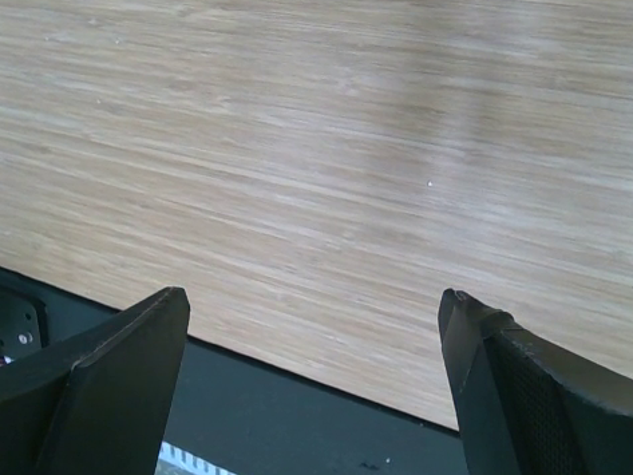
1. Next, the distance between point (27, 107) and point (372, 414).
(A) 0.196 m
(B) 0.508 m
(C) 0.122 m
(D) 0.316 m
D
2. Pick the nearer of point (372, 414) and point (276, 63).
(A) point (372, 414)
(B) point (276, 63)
B
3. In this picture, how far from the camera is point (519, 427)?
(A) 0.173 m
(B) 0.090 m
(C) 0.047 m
B
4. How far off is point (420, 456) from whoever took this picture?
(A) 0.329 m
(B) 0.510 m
A
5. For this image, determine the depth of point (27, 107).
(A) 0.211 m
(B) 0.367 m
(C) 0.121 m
B
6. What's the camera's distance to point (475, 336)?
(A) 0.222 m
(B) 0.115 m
B
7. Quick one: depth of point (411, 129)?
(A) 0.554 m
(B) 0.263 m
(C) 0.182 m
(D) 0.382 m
B
